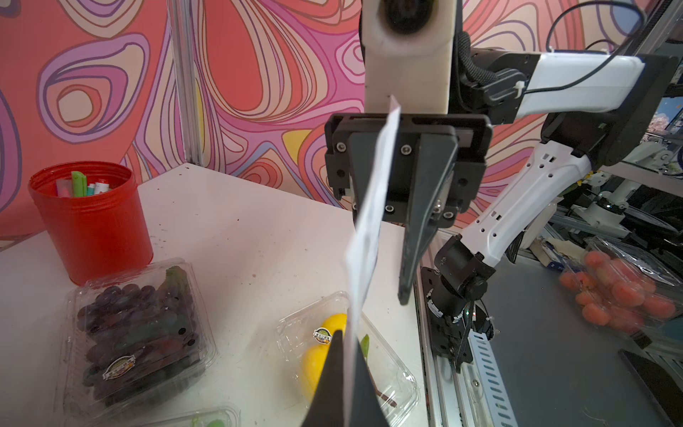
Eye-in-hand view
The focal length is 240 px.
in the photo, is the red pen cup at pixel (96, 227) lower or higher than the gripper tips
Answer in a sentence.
The red pen cup at pixel (96, 227) is higher in the photo.
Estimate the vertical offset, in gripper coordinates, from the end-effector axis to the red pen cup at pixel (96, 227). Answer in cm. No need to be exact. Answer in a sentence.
The gripper's vertical error to the red pen cup at pixel (96, 227), expressed in its own frame, is 8 cm down.
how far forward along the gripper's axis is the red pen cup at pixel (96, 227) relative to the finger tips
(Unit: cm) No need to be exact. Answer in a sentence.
Along where the gripper points, the separation between its tips and the red pen cup at pixel (96, 227) is 23 cm.
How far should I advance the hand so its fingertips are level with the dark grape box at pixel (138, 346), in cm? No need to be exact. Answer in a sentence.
Moving straight along its axis, the tool tip reaches the level of the dark grape box at pixel (138, 346) after 11 cm.
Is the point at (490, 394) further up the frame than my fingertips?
No.
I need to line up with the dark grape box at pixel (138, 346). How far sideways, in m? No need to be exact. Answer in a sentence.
The side-to-side move that centers the gripper on the dark grape box at pixel (138, 346) is 0.22 m left.
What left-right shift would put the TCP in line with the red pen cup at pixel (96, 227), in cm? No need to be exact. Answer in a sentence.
The off-center distance of the red pen cup at pixel (96, 227) from the gripper centerline is 35 cm left.
